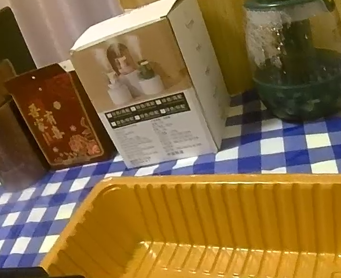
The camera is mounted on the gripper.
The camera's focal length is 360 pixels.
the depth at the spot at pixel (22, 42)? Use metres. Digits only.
0.95
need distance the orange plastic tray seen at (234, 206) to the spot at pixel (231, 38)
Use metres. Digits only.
0.31
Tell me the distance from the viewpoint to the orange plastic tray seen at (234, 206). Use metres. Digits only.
0.30
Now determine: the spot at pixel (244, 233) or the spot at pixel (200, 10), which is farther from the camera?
spot at pixel (200, 10)
